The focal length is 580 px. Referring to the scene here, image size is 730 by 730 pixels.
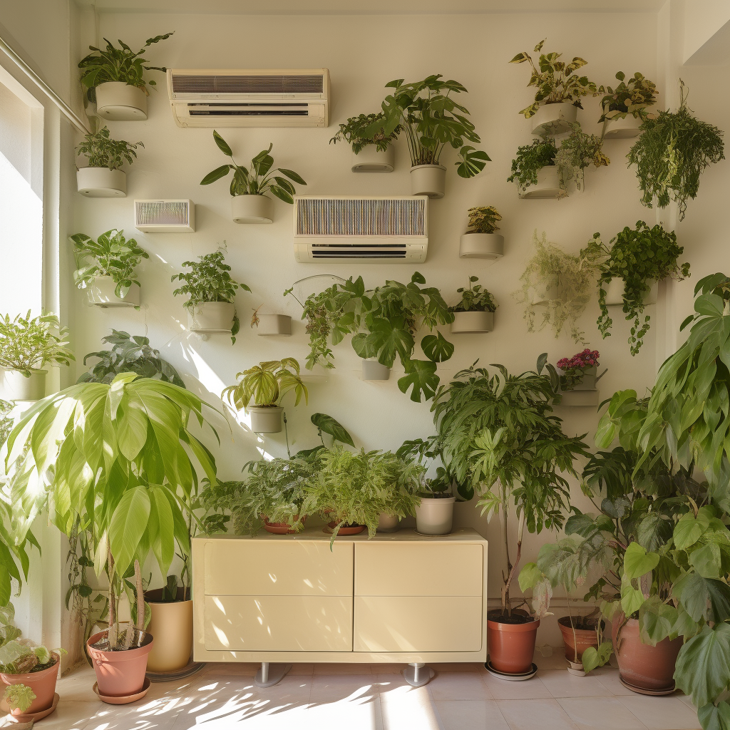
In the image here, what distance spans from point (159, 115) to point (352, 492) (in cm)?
231

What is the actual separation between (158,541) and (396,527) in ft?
3.89

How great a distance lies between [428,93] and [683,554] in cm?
263

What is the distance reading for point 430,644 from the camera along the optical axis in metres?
2.75

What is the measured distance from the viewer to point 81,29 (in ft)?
10.4

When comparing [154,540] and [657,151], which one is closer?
[154,540]

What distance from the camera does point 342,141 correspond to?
322 cm

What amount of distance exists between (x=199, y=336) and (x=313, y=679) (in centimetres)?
187

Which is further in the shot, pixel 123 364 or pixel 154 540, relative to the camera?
pixel 123 364

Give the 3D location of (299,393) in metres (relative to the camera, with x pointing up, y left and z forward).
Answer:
(-0.15, 0.35, 3.05)

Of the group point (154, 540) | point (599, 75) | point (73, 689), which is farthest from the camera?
point (599, 75)

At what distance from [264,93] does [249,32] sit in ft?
1.57

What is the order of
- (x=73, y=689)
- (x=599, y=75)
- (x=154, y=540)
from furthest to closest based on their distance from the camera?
(x=599, y=75), (x=73, y=689), (x=154, y=540)

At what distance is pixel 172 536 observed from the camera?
233 cm

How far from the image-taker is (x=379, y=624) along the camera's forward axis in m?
2.75

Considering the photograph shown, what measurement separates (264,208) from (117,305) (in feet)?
3.10

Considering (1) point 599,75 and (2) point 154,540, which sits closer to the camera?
(2) point 154,540

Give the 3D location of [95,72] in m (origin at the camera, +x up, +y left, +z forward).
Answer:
(1.54, 1.41, 3.05)

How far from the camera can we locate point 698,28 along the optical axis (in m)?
2.98

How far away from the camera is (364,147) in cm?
310

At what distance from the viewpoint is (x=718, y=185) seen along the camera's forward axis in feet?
10.3

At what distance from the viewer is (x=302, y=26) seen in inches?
127

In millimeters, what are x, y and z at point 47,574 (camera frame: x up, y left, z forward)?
(-1035, 1571, 2875)
